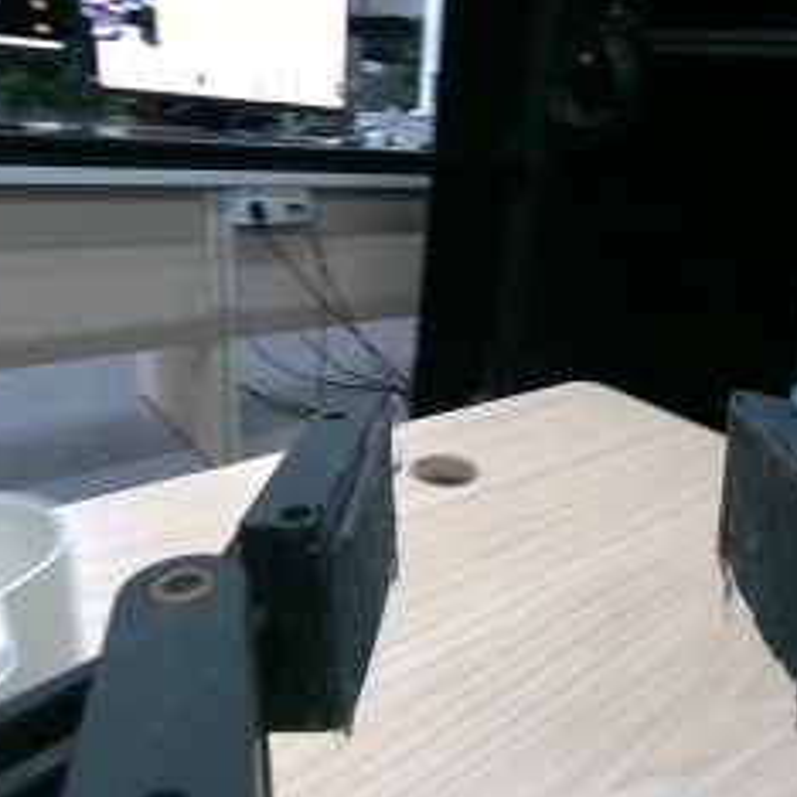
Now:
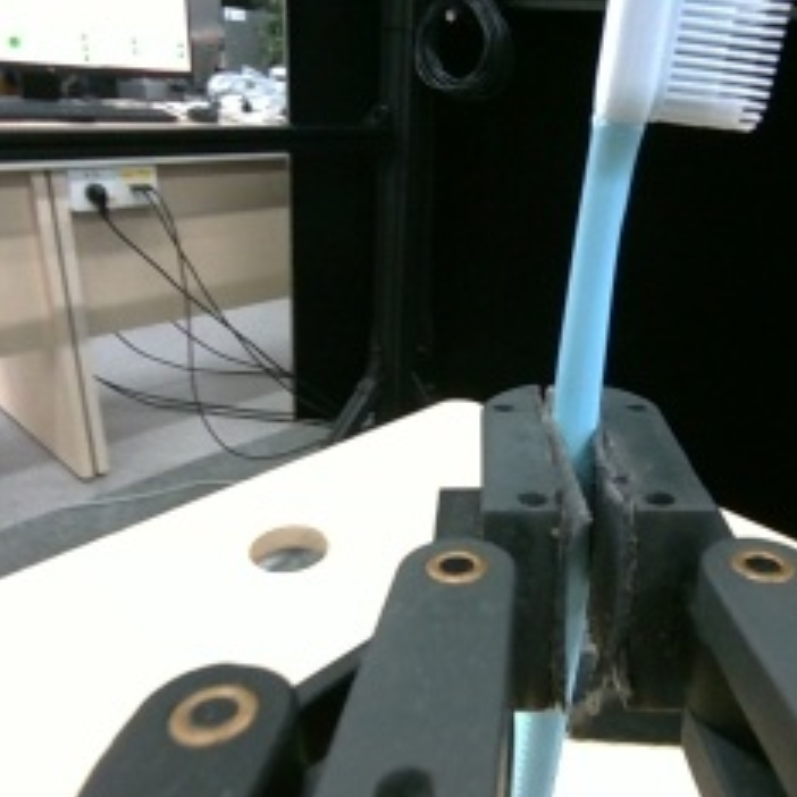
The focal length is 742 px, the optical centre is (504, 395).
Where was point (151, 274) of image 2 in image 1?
[295, 284]
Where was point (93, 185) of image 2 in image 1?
[256, 202]
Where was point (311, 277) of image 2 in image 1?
[438, 291]
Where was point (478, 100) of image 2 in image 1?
[606, 135]
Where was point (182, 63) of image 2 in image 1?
[336, 101]
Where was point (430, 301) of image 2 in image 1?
[546, 322]
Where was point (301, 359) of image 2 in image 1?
[422, 369]
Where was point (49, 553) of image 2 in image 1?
hidden
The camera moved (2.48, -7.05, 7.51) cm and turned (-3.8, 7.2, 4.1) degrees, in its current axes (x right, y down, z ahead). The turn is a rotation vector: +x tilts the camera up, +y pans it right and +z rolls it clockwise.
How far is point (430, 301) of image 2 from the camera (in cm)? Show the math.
Same point in image 1: (546, 322)
Lens distortion: small
Without the rotation = (546, 322) rotated by (3.8, -7.2, -4.1) degrees = (445, 272)
Parallax in y = 272 − 301 = -29 px
Pixels from centre = 272 − 395 = -123 px
Depth = (focal length × move down − pixels from centre × move ahead) / parallax = (742 × (-7.05) − (-123) × 7.51) / (-29) = (-5231.1 − (-923.73)) / (-29) = -4307.37 / (-29) = 148.5 cm
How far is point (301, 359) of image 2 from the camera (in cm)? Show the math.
Same point in image 1: (422, 369)
Lens distortion: small
Without the rotation = (422, 369) rotated by (3.8, -7.2, -4.1) degrees = (322, 328)
Parallax in y = 328 − 359 = -31 px
Pixels from centre = 328 − 395 = -67 px
Depth = (focal length × move down − pixels from centre × move ahead) / parallax = (742 × (-7.05) − (-67) × 7.51) / (-31) = (-5231.1 − (-503.17)) / (-31) = -4727.93 / (-31) = 152.5 cm
